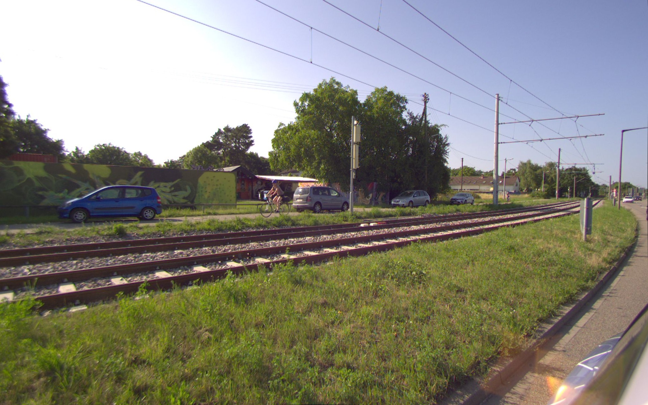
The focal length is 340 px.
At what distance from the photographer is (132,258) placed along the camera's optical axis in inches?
249

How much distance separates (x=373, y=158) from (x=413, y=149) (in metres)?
5.00

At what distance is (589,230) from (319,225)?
9.47 meters

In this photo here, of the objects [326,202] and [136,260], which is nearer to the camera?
[136,260]

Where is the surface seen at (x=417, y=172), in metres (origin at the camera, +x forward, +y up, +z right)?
(36.65, 2.78, 10.68)

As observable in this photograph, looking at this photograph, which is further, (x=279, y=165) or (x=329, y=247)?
(x=279, y=165)

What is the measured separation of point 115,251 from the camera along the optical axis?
22.8 feet

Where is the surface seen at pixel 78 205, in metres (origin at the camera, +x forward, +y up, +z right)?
(13.13, -0.25, -9.47)

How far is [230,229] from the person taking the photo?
11052 millimetres

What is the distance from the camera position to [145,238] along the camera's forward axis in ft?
30.5

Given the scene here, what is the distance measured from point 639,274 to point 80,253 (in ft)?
36.8

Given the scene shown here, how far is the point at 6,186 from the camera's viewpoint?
62.3 ft

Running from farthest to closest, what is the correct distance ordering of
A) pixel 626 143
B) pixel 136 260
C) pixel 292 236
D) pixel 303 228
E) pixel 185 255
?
pixel 626 143, pixel 303 228, pixel 292 236, pixel 185 255, pixel 136 260

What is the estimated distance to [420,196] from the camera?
30.3 m

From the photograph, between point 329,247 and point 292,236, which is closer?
point 329,247

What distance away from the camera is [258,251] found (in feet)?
23.6

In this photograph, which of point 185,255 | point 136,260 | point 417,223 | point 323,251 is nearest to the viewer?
point 136,260

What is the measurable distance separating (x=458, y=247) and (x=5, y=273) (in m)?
7.76

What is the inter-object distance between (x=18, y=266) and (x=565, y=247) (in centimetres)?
1116

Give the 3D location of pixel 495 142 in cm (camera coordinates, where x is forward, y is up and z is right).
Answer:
(3063, 493, 1613)

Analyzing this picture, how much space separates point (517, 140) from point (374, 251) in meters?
28.1

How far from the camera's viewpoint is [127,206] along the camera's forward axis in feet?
46.5

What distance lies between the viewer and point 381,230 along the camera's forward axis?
11.9m
